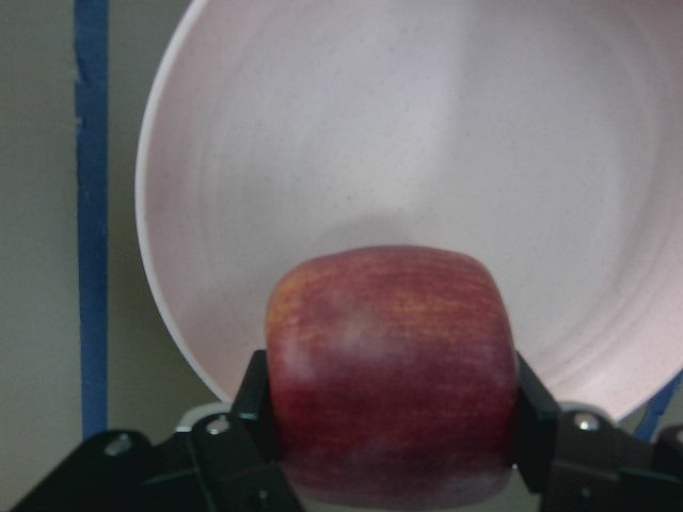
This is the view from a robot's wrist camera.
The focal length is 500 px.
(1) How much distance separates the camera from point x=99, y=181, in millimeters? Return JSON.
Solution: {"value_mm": 163}
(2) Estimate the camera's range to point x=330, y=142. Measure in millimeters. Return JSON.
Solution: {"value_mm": 159}
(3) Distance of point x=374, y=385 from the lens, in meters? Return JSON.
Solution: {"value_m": 0.108}
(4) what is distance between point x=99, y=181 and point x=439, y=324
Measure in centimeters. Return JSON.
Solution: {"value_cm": 12.1}
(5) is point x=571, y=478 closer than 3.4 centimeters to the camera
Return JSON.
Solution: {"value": false}
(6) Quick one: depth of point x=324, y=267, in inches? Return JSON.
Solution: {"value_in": 5.0}
